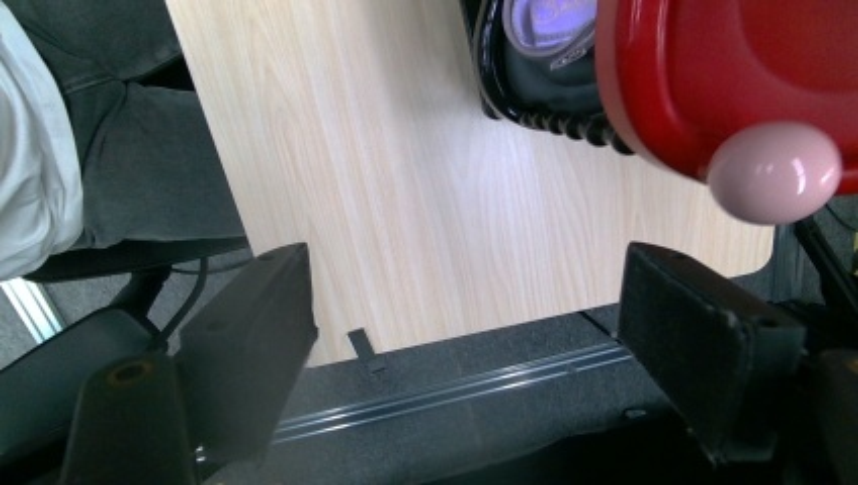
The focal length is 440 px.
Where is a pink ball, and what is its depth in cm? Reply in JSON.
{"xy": [774, 172], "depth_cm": 12.6}
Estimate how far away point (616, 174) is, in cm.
48.0
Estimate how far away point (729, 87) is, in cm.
14.6
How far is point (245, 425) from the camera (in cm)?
6.9
